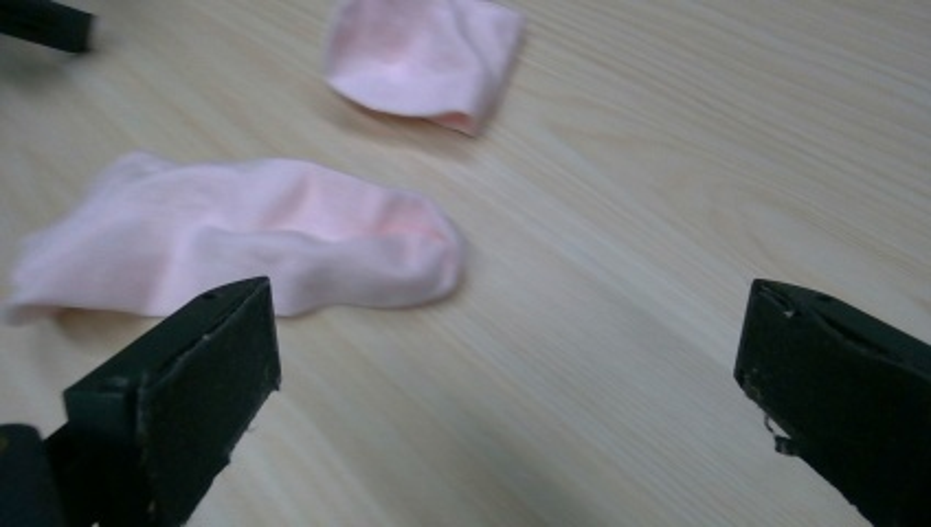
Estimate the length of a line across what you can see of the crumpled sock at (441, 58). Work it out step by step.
Real size ≈ 8.7 cm
Edges: (331, 31), (510, 75)
Size in the image = √((510 − 331)² + (75 − 31)²) = 184 px
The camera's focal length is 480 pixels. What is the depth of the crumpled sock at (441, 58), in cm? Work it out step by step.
Depth = focal length × real size / size in the image = 480 × 8.7 / 184 = 22.7 cm
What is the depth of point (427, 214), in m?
0.20
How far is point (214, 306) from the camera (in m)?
0.07
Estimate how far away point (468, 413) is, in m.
0.17
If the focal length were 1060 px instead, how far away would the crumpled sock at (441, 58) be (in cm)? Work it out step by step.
Depth = focal length × real size / size in the image = 1060 × 8.7 / 184 = 50.1 cm
